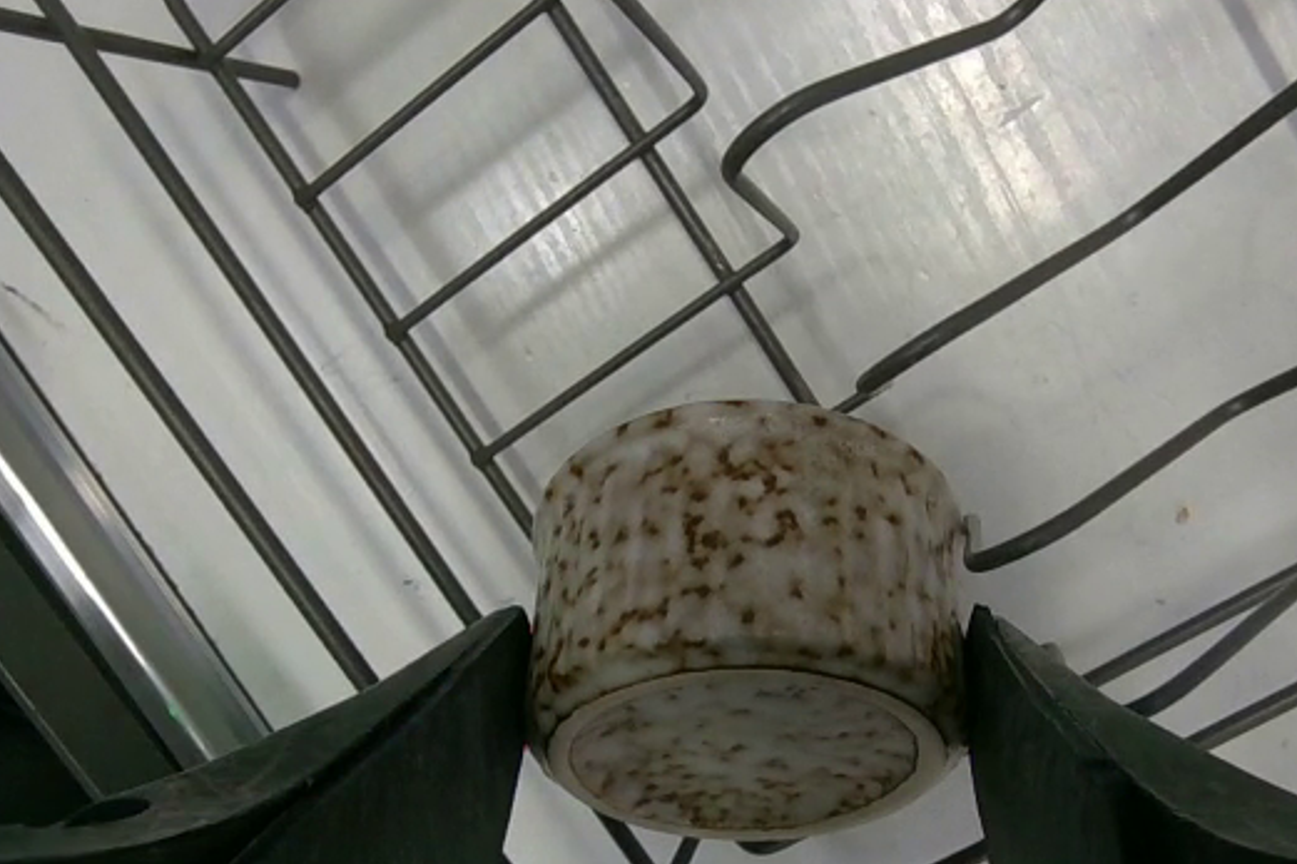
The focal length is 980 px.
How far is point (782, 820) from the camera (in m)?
0.157
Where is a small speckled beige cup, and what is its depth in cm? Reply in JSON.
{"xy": [748, 676], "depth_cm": 12.0}
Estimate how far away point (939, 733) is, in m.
0.134
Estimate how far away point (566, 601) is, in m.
0.131
